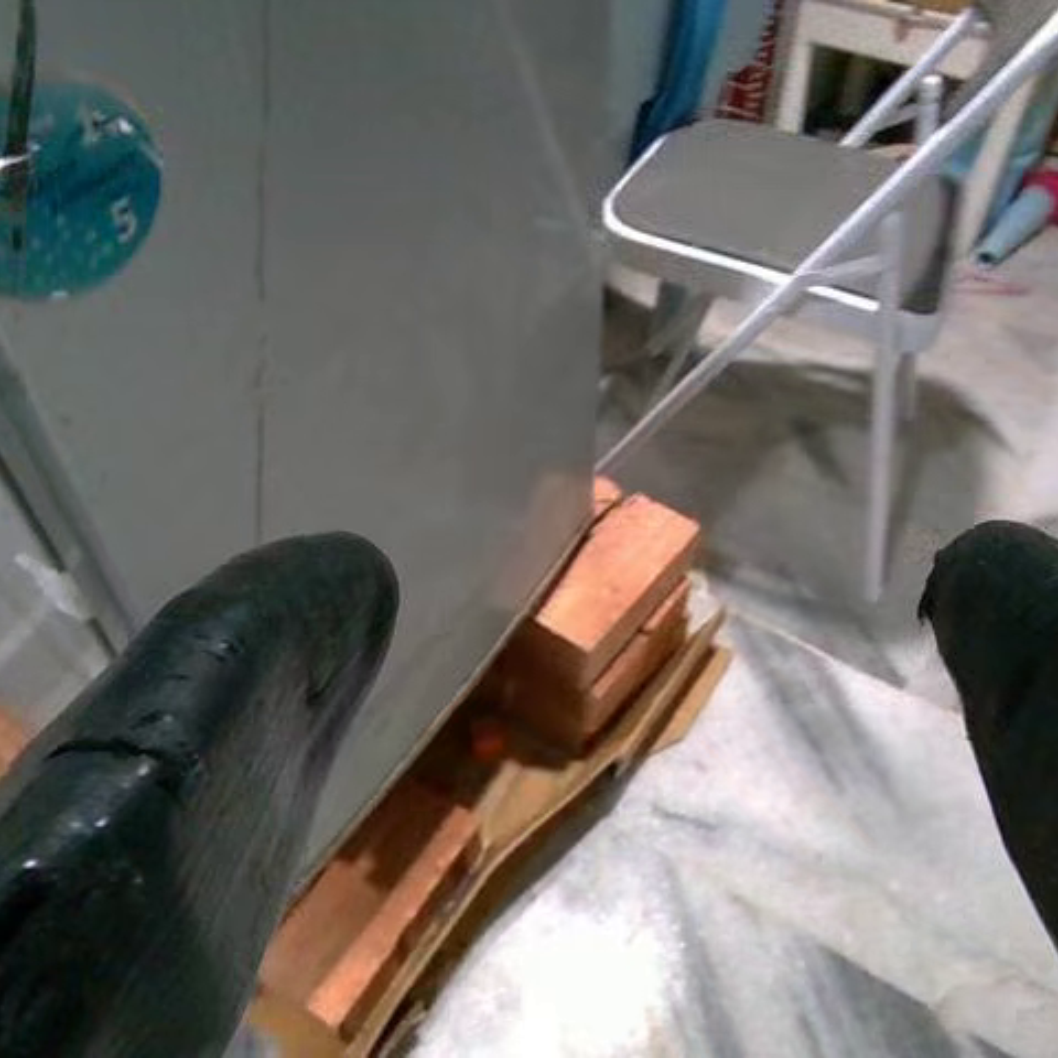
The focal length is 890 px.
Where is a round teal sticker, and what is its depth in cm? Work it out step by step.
Pixel: (49, 162)
Edge pixels: (48, 82), (48, 298)
Apparent size = 298 - 82 = 216 px
True size ≈ 6.7 cm
Depth = focal length · true size / apparent size = 890 · 6.7 / 216 = 27.6 cm
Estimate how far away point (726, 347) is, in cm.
91.3
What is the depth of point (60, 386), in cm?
31.6
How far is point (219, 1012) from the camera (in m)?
0.07
